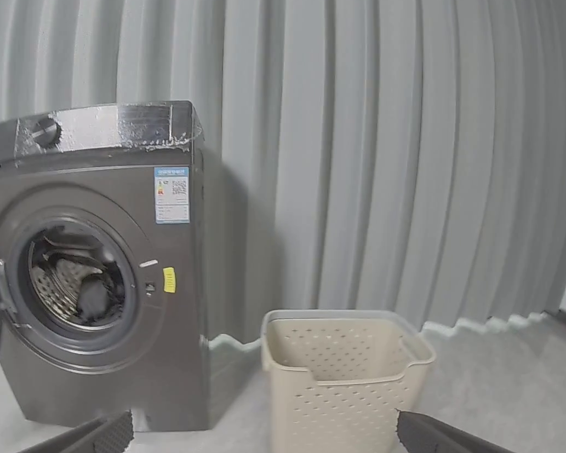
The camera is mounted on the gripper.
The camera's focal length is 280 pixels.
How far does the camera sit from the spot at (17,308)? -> about 49.8 cm
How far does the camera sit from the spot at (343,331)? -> about 76.2 cm
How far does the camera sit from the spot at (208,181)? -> about 104.9 cm
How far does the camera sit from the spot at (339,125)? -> about 108.4 cm
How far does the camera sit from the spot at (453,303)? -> about 128.6 cm
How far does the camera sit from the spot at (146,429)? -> about 61.1 cm
